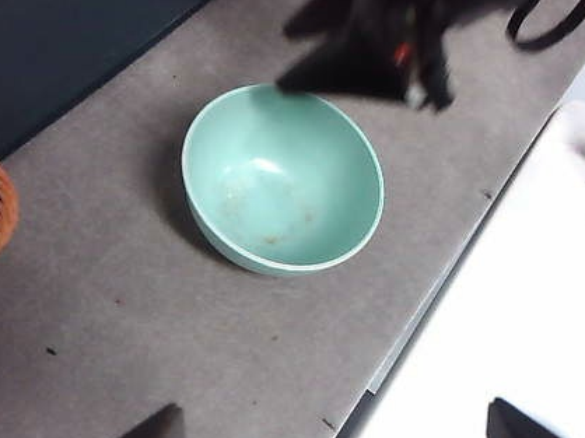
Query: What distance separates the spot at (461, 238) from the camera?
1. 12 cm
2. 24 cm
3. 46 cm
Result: 3. 46 cm
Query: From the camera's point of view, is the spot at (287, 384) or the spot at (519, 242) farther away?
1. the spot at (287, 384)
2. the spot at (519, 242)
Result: 2. the spot at (519, 242)
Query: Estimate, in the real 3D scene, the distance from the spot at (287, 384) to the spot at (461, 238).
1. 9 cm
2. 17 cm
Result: 2. 17 cm
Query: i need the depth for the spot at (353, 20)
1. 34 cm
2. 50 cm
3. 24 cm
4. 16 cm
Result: 1. 34 cm
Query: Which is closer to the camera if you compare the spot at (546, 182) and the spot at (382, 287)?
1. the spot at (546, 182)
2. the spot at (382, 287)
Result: 2. the spot at (382, 287)
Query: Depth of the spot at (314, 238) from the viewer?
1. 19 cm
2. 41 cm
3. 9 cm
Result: 2. 41 cm
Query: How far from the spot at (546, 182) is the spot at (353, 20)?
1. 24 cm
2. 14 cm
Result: 1. 24 cm
